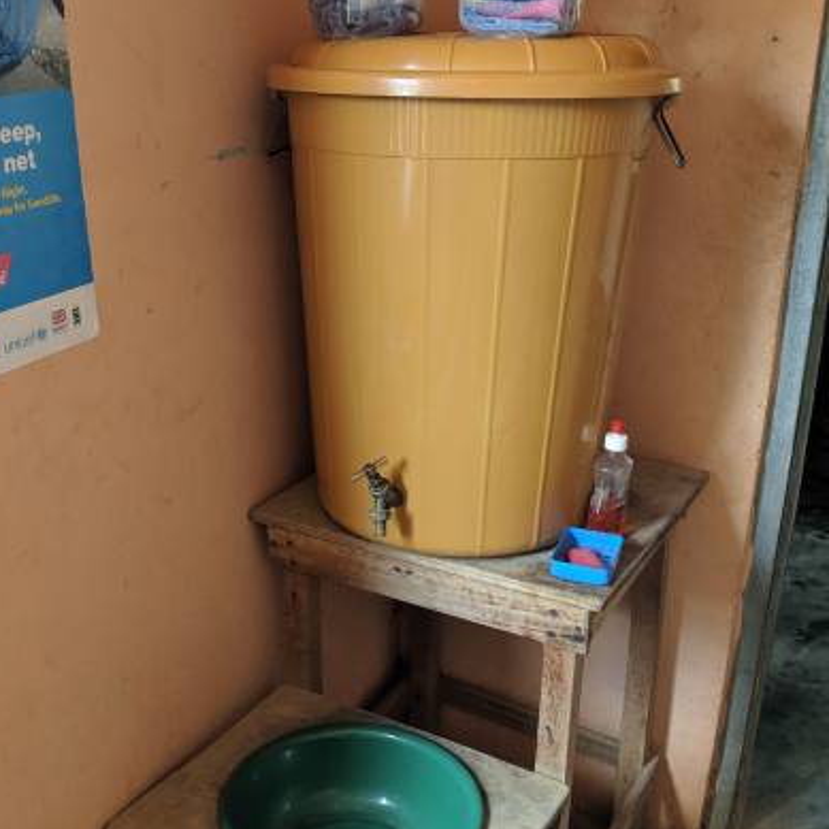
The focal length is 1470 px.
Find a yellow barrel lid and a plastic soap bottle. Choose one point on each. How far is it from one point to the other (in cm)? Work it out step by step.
Yellow barrel lid: pixel (478, 67), depth ≈ 166.3 cm
Plastic soap bottle: pixel (612, 482), depth ≈ 197.5 cm
Gap across the image ≈ 53.3 cm
Depth gap = 197.5 - 166.3 = 31.2 cm
Distance = sqrt(gap across the image^2 + depth gap^2) = sqrt(53.3^2 + 31.2^2) = 61.8 cm
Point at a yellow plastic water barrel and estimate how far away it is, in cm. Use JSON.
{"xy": [465, 269], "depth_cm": 175.5}
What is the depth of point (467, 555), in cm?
190.6
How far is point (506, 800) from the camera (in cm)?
188.6
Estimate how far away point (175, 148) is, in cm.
179.4
